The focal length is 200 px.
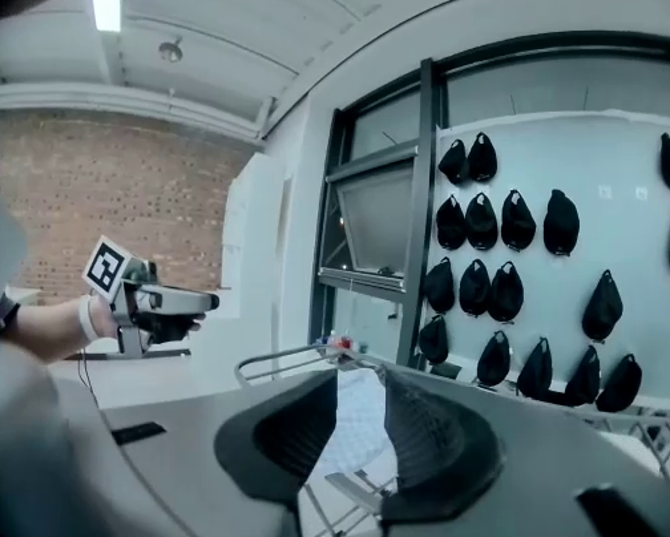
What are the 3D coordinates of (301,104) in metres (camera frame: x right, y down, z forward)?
(-0.368, -1.577, 1.655)

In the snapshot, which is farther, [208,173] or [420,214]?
[208,173]

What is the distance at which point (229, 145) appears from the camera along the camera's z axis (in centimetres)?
212.7

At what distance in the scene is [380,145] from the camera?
56.86 inches

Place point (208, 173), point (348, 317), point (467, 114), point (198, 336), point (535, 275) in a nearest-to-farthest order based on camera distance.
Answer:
point (535, 275), point (467, 114), point (198, 336), point (348, 317), point (208, 173)

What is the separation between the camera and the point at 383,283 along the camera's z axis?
1148mm

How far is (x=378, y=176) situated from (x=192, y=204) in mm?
1996

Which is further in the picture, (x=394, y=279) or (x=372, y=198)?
(x=372, y=198)

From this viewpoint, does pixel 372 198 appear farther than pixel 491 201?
Yes

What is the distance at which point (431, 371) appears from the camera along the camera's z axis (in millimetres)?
964

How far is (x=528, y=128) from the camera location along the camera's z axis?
57.9cm

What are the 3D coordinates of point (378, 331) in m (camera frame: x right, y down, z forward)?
(0.325, 0.488, 1.480)

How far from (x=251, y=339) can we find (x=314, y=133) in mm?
1728

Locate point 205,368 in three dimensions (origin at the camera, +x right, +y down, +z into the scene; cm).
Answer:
(-93.0, 69.1, 123.4)

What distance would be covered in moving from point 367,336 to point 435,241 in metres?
0.960

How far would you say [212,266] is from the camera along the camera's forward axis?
2.202m

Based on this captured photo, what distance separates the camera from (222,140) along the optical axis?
2.064 metres

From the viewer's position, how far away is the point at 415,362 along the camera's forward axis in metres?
0.989

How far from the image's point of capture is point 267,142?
2.297 meters

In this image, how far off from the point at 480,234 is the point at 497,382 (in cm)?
68.0

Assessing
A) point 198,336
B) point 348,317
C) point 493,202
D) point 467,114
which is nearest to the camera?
point 493,202

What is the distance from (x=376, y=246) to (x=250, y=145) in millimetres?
2105

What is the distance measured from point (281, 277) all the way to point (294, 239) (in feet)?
1.000
